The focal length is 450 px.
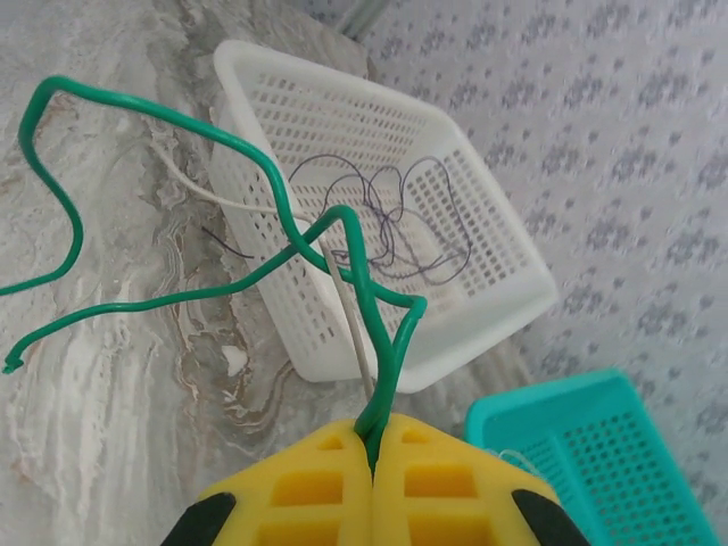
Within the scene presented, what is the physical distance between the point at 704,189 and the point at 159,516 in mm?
579

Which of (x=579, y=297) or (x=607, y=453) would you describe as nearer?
(x=607, y=453)

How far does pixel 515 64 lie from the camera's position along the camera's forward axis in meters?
0.62

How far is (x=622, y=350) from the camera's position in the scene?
530 millimetres

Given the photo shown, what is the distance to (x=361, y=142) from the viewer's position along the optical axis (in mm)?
468

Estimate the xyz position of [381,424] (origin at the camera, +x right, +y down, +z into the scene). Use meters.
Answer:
(0.003, 0.029, 0.085)

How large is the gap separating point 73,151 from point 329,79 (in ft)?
0.66

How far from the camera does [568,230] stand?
572 millimetres

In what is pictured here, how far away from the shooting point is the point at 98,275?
0.27m

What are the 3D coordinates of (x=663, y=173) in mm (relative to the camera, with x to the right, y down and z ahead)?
(341, -114, 502)

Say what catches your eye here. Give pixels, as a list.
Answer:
- thin cream cable [347, 307]
- green cable [228, 137]

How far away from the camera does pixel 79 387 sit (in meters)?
0.23

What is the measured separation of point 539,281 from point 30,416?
1.494ft

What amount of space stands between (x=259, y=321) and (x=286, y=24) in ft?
1.56

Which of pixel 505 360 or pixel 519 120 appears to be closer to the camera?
pixel 505 360

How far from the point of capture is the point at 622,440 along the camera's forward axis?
1.610 feet

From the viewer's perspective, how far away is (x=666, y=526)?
0.46 metres

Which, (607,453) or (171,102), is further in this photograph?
(607,453)
